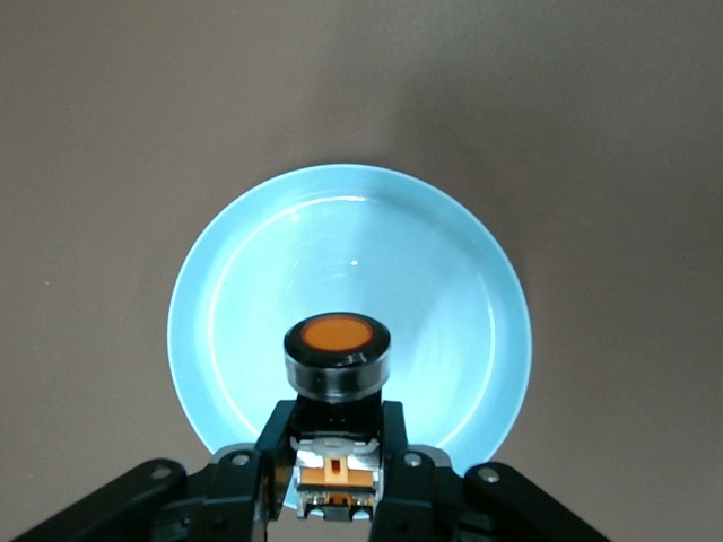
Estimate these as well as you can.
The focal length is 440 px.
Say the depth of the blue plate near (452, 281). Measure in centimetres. In this image, the depth of the blue plate near (452, 281) is roughly 22.6 cm.
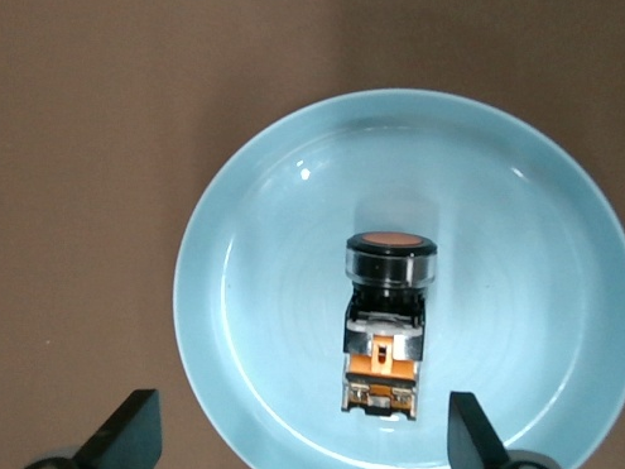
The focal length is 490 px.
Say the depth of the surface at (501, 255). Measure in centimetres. In this image, the depth of the surface at (501, 255) is roughly 19.4 cm.
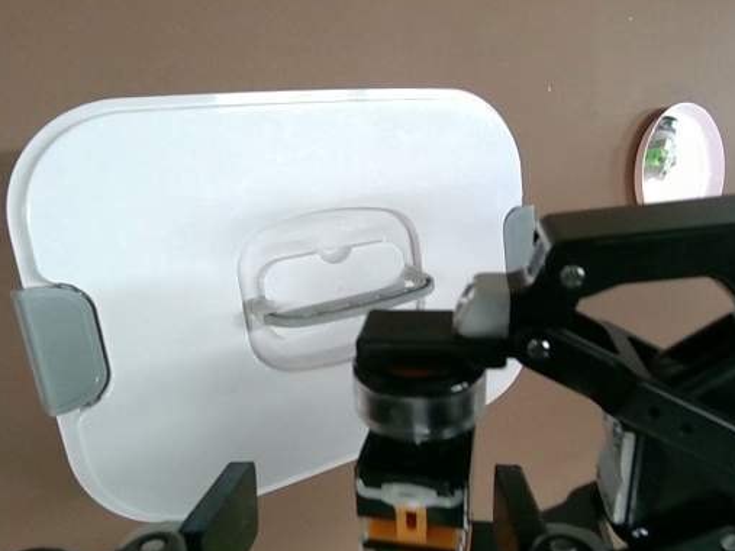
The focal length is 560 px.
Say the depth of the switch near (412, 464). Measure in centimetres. In this image, the depth of the switch near (412, 464) is roughly 11.6 cm.
